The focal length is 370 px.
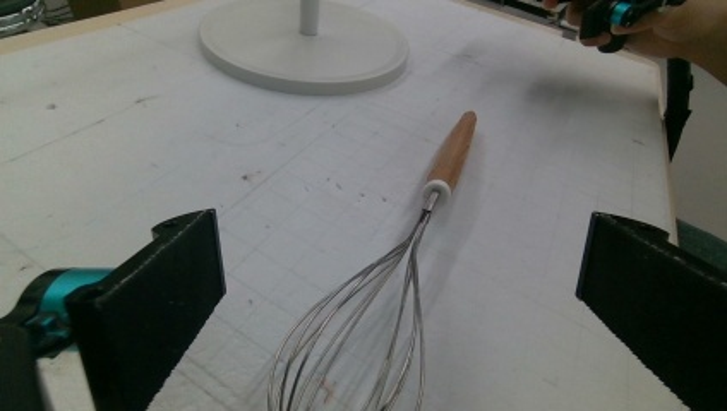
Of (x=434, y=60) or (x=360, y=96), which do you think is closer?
(x=360, y=96)

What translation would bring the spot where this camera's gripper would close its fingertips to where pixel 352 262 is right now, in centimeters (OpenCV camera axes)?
(-1.6, 2.3, 8.8)

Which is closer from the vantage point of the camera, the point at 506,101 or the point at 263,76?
the point at 263,76

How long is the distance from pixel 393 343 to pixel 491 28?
19.25 inches

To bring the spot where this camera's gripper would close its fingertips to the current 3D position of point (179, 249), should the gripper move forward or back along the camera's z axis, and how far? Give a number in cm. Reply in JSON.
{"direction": "back", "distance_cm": 3.8}

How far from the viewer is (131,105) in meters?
0.27

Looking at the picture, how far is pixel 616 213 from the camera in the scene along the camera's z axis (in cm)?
26.5

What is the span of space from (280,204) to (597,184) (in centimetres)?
24.0

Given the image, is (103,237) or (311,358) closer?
(311,358)

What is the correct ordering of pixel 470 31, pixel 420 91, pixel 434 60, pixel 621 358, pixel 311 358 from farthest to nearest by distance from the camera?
pixel 470 31 > pixel 434 60 > pixel 420 91 > pixel 621 358 > pixel 311 358

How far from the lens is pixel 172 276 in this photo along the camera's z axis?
0.240 ft

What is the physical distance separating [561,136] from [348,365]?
28.1cm

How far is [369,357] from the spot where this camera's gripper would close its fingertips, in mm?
81

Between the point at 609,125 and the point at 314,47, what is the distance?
29.6 centimetres

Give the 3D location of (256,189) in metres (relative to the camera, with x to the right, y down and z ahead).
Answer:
(-0.066, -0.010, 0.230)

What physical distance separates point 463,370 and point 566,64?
43.4 cm

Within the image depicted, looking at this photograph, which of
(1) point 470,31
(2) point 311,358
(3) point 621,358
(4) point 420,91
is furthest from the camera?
(1) point 470,31

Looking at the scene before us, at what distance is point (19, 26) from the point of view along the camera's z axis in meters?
0.86

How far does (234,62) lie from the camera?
12.48 inches

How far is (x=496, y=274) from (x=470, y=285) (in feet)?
0.06

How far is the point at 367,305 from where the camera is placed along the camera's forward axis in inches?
7.27

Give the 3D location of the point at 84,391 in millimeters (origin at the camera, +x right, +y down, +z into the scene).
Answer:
(-101, 67, 133)

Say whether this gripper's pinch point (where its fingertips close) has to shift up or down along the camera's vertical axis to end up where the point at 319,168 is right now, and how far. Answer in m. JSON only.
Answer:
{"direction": "up", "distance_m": 0.033}

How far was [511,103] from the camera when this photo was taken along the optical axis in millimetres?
360

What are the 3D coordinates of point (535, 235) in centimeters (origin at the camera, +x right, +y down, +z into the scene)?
(11.0, 1.9, 23.7)

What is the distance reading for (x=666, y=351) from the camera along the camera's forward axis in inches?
2.75

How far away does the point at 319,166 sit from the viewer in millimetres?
253
